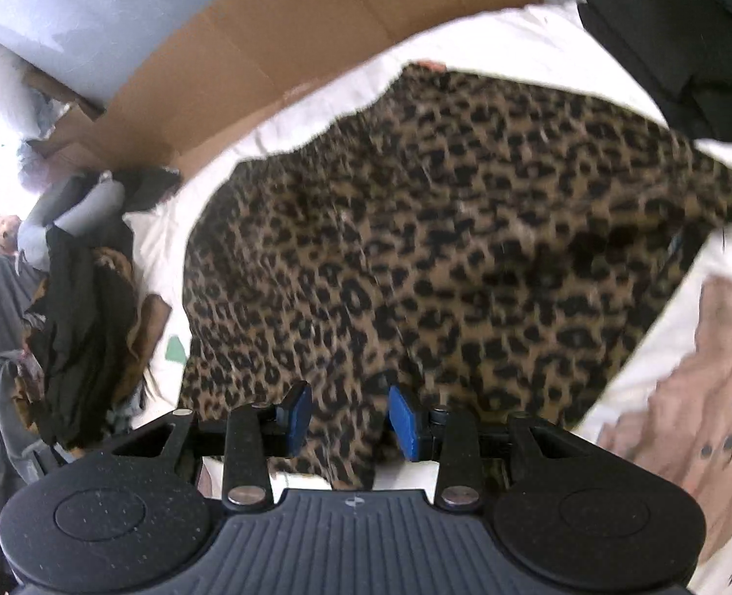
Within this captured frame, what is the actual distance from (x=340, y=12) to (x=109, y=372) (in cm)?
57.6

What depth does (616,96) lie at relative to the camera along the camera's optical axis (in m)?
0.252

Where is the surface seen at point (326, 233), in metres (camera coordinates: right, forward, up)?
(-0.037, 0.335, 0.059)

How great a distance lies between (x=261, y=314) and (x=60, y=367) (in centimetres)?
31.7

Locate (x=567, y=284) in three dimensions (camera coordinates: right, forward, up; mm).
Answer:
(140, 225, 10)

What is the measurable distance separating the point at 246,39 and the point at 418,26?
0.247 m

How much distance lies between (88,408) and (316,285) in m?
0.388

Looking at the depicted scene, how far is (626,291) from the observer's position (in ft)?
0.667

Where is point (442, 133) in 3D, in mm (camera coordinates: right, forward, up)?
(71, 310, 153)

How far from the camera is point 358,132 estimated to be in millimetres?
363

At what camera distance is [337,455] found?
0.242 m

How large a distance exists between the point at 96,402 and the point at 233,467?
0.489 metres

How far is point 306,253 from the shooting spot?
33.1cm

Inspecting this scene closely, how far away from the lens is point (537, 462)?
0.206ft

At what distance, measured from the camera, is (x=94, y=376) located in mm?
383

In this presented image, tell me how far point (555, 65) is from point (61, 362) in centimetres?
70.5

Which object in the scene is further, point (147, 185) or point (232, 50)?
point (147, 185)

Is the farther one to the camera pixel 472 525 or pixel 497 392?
pixel 497 392

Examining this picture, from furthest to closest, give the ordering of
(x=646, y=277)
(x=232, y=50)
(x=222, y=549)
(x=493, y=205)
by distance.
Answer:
(x=232, y=50), (x=493, y=205), (x=646, y=277), (x=222, y=549)

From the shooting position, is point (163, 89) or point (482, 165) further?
point (163, 89)

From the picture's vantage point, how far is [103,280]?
17.00 inches

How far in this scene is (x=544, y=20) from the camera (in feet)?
1.053

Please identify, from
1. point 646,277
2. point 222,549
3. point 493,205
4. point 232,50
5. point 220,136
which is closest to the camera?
point 222,549
